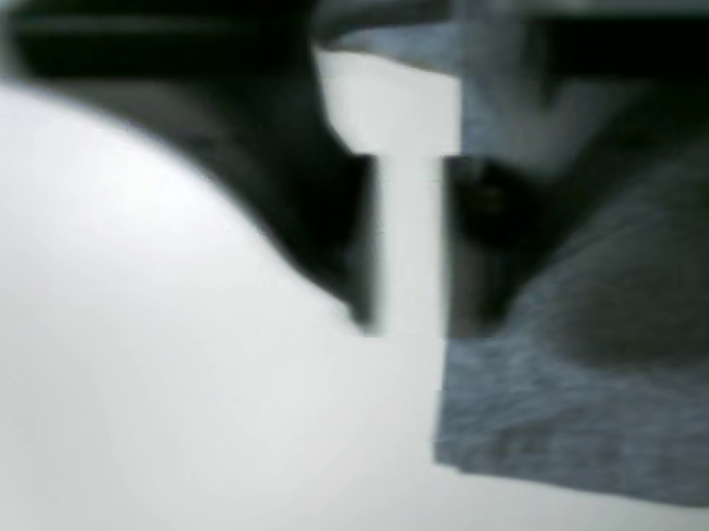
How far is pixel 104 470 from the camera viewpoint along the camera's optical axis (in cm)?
23.0

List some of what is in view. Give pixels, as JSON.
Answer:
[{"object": "T-shirt", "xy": [670, 379]}]

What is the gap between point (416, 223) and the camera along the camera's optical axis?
19.3 cm

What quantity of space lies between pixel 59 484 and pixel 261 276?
0.474 ft

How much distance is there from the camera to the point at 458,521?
7.37 inches

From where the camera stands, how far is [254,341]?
8.33 inches

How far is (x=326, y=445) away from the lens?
7.98 inches

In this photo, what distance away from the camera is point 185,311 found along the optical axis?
0.220m

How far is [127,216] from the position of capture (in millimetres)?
226

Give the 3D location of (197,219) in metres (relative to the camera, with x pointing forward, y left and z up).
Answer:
(0.218, 0.073, 0.021)

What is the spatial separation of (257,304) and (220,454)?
71 millimetres

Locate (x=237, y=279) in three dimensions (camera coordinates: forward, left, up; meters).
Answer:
(0.214, 0.054, -0.007)

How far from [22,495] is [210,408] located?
4.44 inches

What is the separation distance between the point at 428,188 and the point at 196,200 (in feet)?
0.357

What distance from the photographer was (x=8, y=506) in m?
0.246
